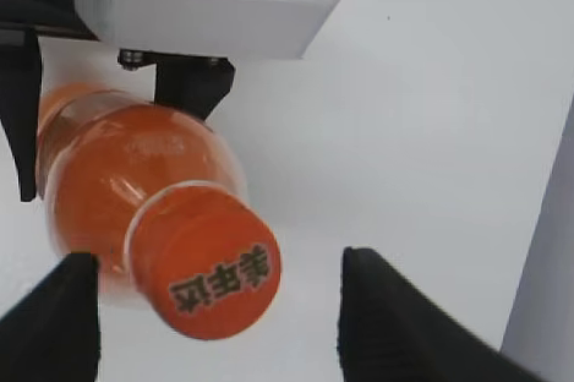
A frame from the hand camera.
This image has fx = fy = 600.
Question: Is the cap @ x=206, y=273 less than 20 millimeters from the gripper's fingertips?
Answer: yes

